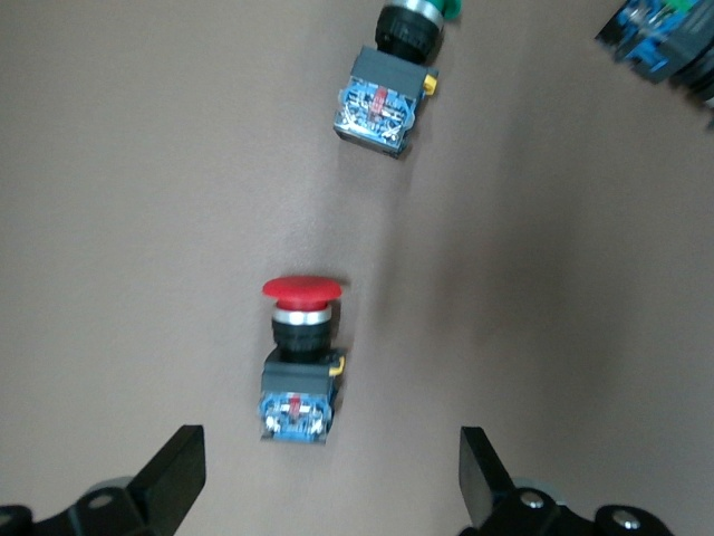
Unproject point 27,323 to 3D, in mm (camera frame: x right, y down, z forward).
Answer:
(-185, 28, 238)

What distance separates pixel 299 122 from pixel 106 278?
0.135 metres

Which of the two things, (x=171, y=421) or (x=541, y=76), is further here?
(x=171, y=421)

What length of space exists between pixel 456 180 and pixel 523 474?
0.528 feet

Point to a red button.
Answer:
(299, 362)

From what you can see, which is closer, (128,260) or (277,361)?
(277,361)

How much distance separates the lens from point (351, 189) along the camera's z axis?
0.742ft

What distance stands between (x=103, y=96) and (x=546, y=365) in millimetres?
274

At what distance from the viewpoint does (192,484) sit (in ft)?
0.459

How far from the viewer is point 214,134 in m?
0.227

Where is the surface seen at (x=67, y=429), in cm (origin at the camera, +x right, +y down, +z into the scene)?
(-16.5, 8.8, 24.2)

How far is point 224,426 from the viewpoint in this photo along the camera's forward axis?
0.780 feet

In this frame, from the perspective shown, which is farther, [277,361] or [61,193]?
[61,193]

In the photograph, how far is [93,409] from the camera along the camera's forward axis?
0.788ft

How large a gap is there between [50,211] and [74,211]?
1.3 centimetres

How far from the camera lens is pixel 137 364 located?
237 mm

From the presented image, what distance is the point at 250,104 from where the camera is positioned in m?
0.225

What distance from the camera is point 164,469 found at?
12.0 cm
